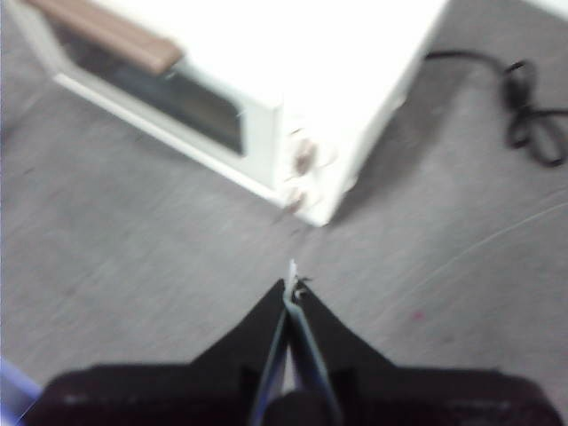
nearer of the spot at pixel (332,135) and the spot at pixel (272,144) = the spot at pixel (332,135)
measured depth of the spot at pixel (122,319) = 15 inches
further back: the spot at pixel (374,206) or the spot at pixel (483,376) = the spot at pixel (374,206)
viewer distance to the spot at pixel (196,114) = 14 inches
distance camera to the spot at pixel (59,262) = 16 inches
